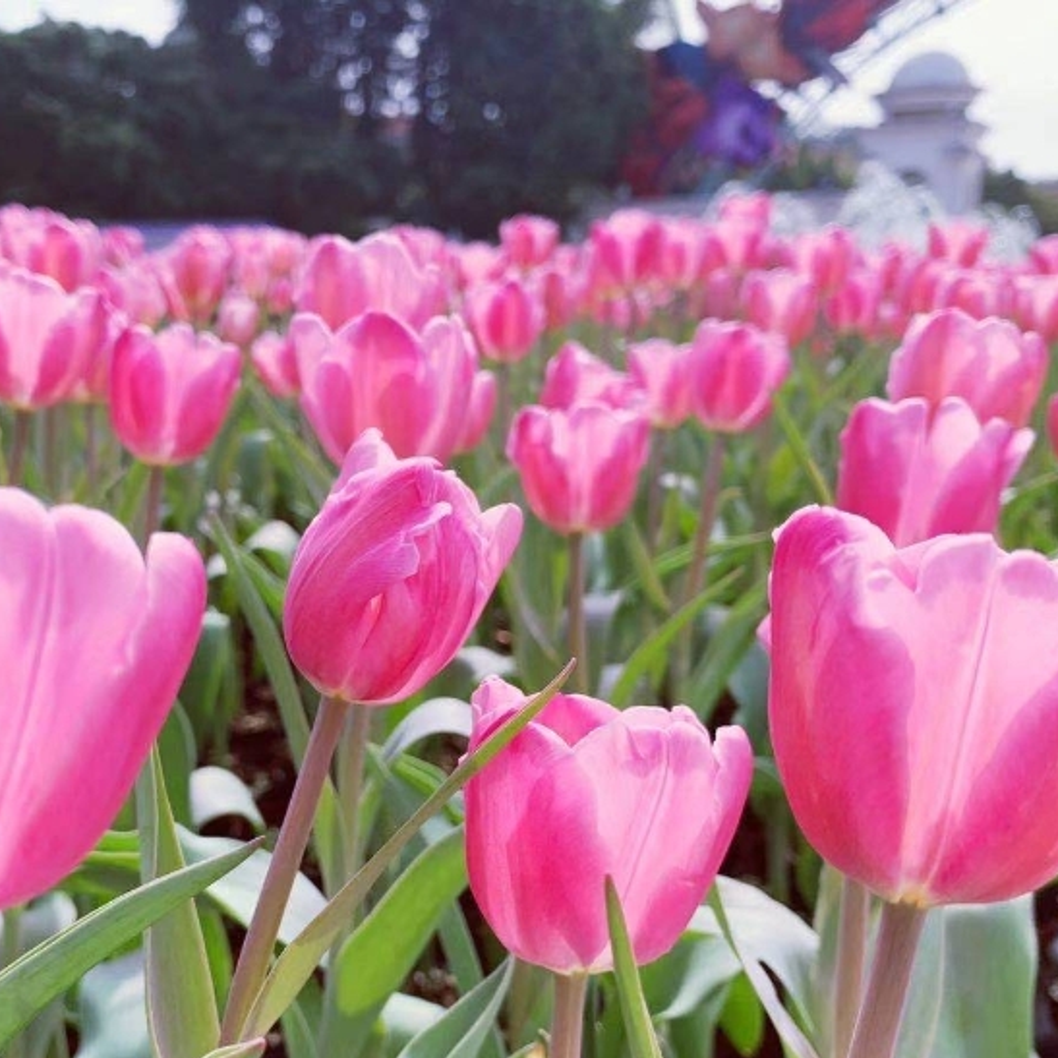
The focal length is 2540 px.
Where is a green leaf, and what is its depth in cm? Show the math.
Location: (376, 869)
Edges: (248, 1028), (569, 664)
Size in pixels = sqrt((569 - 248)^2 + (1028 - 664)^2) = 485 px
Real size: about 8.6 cm
Depth = focal length * real size / size in pixels = 2540 * 8.6 / 485 = 45.0 cm
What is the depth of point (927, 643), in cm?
41.7
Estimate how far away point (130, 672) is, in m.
0.38
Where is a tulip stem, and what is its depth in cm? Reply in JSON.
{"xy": [277, 894], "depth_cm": 47.7}
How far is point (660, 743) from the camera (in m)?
0.47
